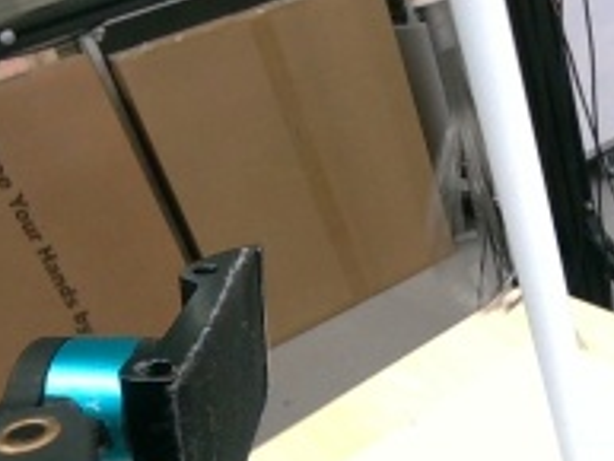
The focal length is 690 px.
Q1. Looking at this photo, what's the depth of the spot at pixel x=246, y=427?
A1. Approximately 9 centimeters

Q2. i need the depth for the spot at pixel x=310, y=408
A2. Approximately 172 centimeters

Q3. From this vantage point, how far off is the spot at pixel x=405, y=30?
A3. Approximately 217 centimeters

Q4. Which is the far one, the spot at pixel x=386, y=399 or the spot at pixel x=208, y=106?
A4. The spot at pixel x=208, y=106

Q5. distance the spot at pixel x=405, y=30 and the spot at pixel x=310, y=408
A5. Approximately 120 centimeters

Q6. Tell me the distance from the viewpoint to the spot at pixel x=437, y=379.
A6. Approximately 56 centimeters

